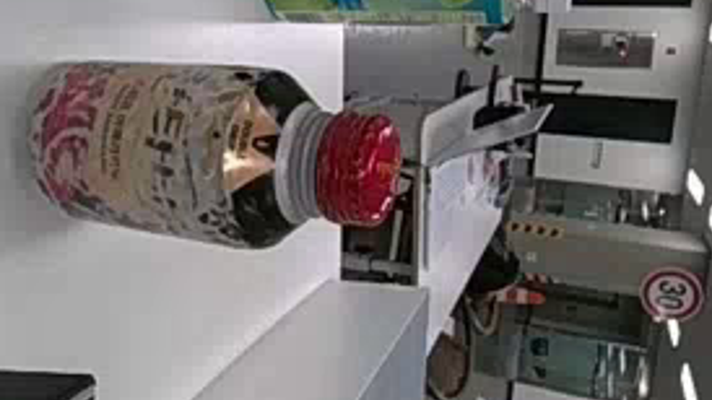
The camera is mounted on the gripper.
### 0.92 in of clearance, enough for the bottle at pixel (196,151)? (Y/N)
N

### What's the physical length of the bottle at pixel (196,151)? [inches]
5.0 in

